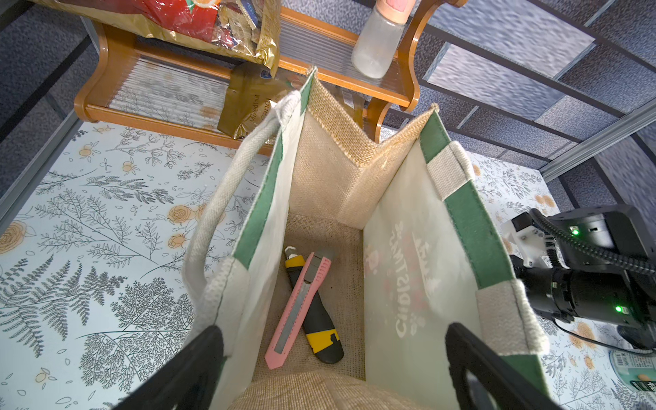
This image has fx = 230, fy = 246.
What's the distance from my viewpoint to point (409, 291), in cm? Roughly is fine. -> 24 cm
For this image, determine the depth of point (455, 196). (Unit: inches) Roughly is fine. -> 7 in
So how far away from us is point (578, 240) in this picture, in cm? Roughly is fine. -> 27 cm
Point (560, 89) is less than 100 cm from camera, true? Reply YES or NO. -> YES
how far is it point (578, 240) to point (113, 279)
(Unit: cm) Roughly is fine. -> 55 cm
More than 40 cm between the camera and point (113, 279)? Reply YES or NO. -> NO
